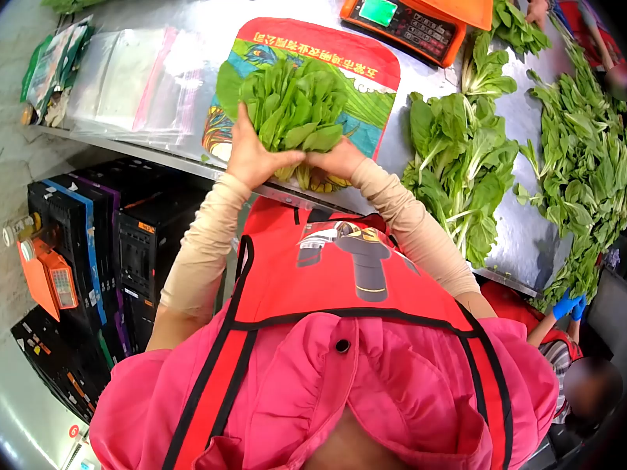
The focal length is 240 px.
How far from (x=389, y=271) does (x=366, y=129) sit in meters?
0.31

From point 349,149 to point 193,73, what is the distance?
0.35 meters

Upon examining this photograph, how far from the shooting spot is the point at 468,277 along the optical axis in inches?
11.29

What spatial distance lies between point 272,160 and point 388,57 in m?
0.30

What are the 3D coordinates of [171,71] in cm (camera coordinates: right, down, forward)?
(-28.9, -34.2, 34.9)

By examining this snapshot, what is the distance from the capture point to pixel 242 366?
5.83 inches

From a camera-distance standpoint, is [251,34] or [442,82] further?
[442,82]

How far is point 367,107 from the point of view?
0.40 meters

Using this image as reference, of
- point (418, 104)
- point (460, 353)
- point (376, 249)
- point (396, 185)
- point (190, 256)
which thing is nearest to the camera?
point (460, 353)

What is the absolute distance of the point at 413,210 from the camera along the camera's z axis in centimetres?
31.2

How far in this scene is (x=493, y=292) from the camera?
80.7cm

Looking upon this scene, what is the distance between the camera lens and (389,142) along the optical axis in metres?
0.43

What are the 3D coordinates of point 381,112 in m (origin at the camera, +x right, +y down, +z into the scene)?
(0.132, -0.227, 0.398)

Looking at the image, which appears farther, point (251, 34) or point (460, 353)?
point (251, 34)

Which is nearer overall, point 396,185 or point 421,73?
point 396,185

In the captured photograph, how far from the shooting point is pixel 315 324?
0.15 meters

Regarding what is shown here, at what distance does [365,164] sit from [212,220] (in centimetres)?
21.8

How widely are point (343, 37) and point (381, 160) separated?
0.838ft

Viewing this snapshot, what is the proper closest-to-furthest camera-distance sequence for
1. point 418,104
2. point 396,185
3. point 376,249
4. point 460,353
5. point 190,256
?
point 460,353, point 376,249, point 190,256, point 396,185, point 418,104

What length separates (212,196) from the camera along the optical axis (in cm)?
29.7

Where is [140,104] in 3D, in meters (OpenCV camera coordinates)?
(-0.372, -0.287, 0.368)

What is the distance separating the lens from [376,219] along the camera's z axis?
1.363ft

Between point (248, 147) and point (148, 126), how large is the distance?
0.30m
